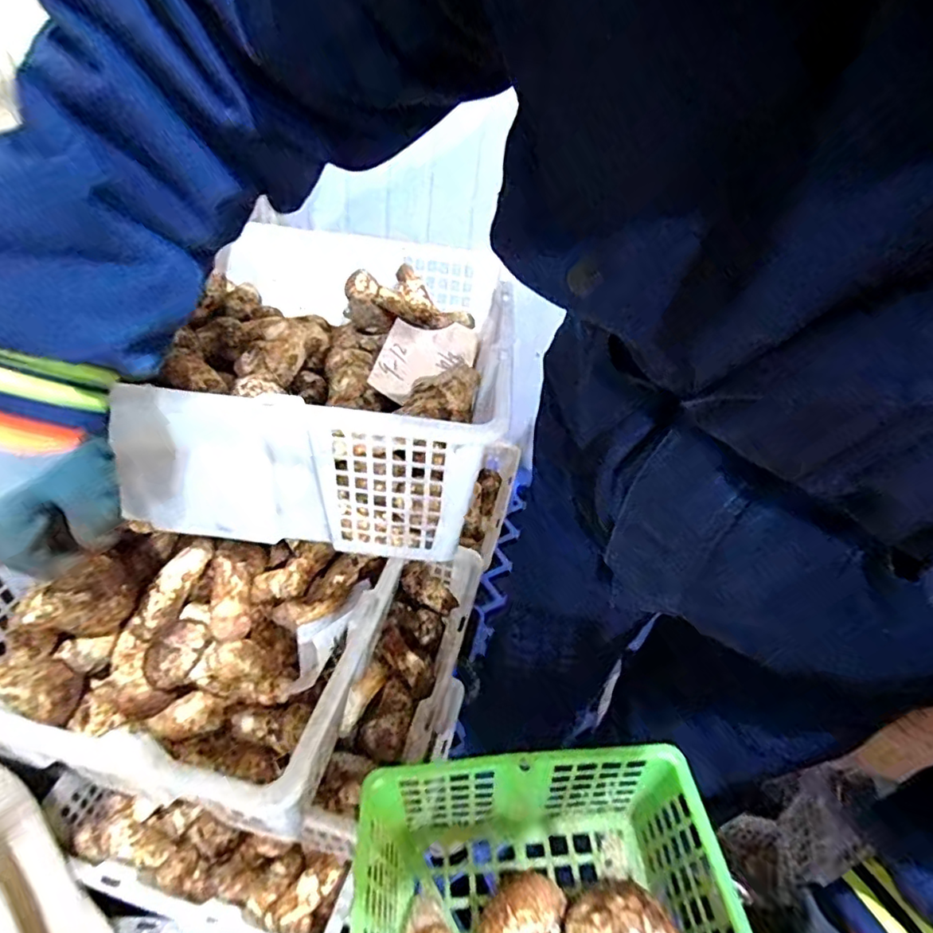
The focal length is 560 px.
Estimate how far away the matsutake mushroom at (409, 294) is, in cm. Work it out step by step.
Opposite edges: (349, 321), (471, 314)
Actual span: about 13.5 cm
Apparent span = sqrt((471 - 349)^2 + (321 - 314)^2) = 122 px
Distance = focal length * actual span / apparent span = 560 * 13.5 / 122 = 62.0 cm
